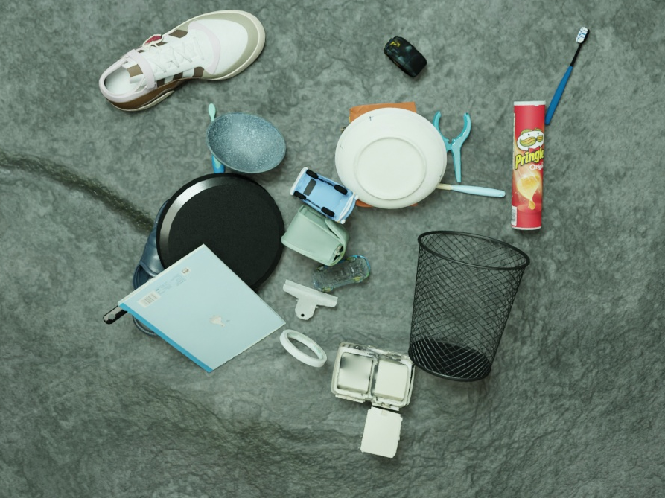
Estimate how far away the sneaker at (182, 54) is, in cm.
112.6
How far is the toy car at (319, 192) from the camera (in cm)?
115.5
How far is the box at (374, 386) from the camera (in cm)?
122.5
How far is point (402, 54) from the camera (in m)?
1.111
